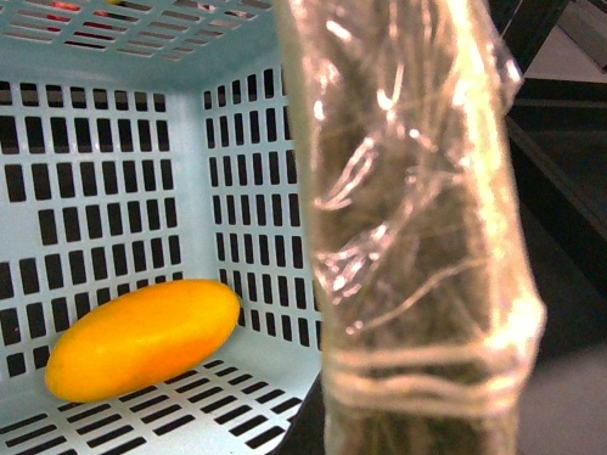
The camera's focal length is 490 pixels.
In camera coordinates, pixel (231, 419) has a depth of 10 inches.
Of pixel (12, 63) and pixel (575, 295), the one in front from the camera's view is pixel (12, 63).
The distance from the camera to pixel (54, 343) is 12 inches.
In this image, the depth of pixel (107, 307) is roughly 12 inches.
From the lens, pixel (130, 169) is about 13 inches away.
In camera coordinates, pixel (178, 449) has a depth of 10 inches.
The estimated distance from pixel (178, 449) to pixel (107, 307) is 4 inches.
